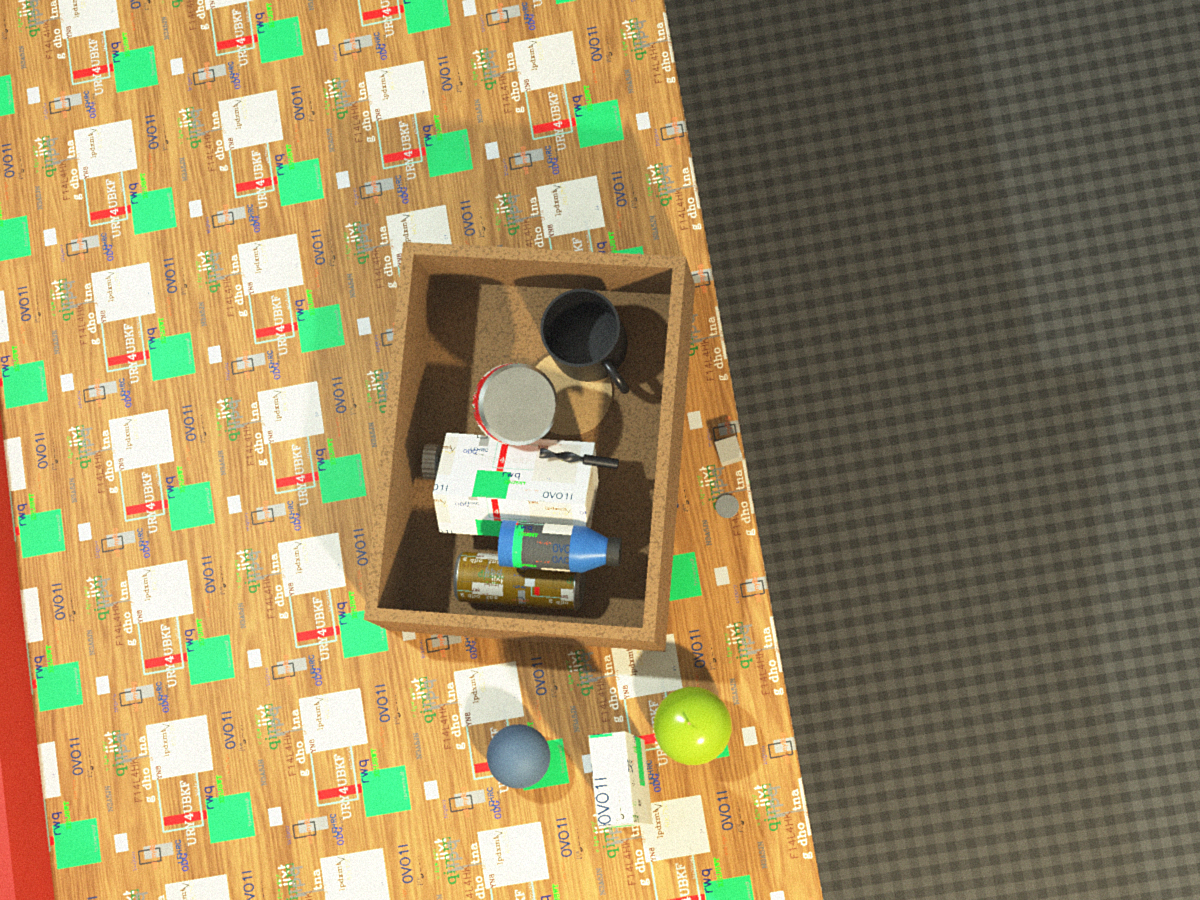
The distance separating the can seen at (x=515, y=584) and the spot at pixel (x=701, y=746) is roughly 0.26m.
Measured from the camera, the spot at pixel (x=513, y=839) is 2.35m away.
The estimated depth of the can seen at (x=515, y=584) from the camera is 2.34m.
